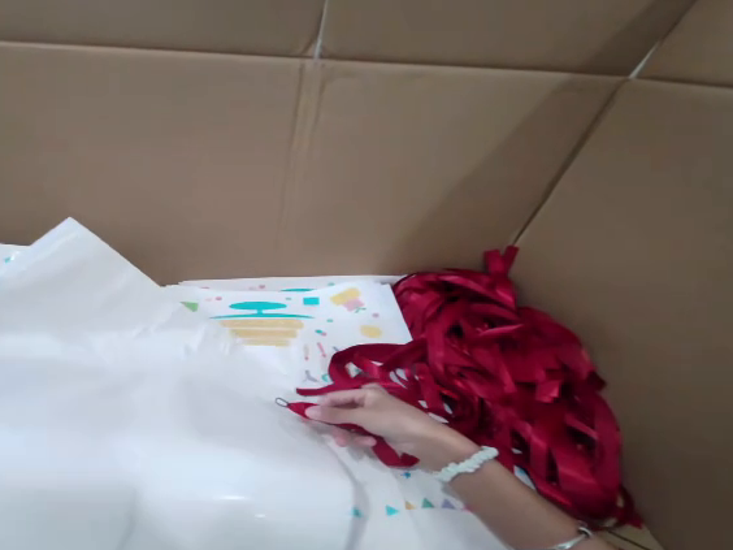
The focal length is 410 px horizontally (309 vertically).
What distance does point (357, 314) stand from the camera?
26.39 inches

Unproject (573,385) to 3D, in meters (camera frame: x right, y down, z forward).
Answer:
(0.248, 0.186, 0.566)

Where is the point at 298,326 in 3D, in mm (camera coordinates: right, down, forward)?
(-104, 105, 628)

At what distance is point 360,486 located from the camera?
1.193 feet

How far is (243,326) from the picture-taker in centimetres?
59.8

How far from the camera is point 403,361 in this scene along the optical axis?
57.7cm

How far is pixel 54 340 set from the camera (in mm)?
338

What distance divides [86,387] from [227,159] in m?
0.42

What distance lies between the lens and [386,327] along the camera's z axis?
63.0cm

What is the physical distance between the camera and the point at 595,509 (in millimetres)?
419

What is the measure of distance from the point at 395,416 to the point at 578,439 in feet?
0.94

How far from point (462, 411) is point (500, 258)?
357 millimetres

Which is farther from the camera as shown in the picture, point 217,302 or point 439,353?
point 217,302

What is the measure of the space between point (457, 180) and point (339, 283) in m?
0.25

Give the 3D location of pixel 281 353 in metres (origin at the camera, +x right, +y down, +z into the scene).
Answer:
(-0.117, 0.145, 0.559)

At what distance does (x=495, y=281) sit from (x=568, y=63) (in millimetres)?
325

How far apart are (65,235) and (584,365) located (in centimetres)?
59.9

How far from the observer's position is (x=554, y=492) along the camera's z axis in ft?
1.40

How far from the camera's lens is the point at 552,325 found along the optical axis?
0.60 meters
